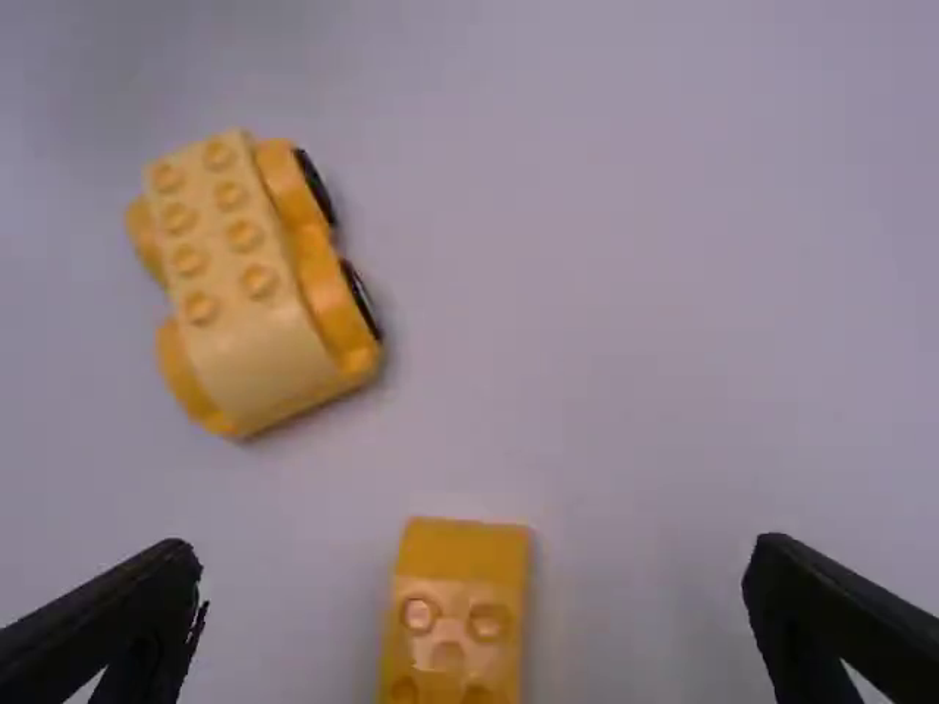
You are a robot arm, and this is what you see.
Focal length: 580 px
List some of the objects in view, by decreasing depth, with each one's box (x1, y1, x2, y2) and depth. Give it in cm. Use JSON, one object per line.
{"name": "yellow toy brick", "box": [126, 129, 383, 437], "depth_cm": 14.8}
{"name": "yellow toy brick", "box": [379, 518, 530, 704], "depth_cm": 13.1}

